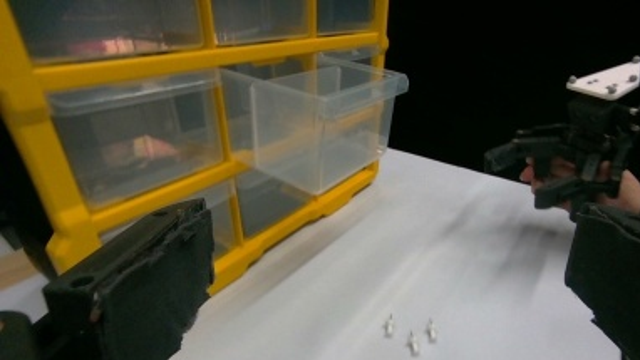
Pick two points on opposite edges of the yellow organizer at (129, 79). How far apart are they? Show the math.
Real size: about 26.5 cm
Edges: (19, 147), (384, 147)
Apparent size = 384 - 19 = 365 px
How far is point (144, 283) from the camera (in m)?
0.07
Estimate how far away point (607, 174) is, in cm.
33.9
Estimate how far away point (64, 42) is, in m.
0.21
